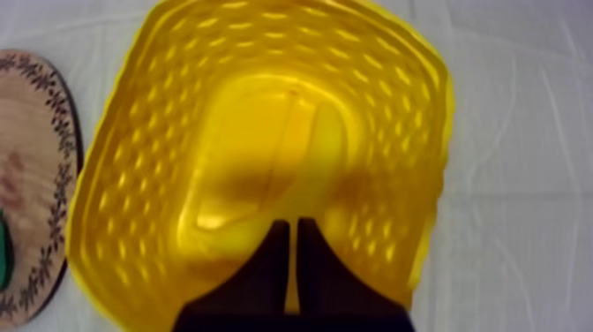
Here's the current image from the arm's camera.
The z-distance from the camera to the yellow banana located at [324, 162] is 267 mm.
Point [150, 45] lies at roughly 177 mm from the camera.
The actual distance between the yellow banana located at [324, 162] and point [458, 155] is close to 121 mm.
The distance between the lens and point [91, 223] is 164 mm.
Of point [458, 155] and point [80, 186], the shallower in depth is point [80, 186].
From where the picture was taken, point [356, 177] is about 263 mm away.
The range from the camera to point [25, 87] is 250 mm.
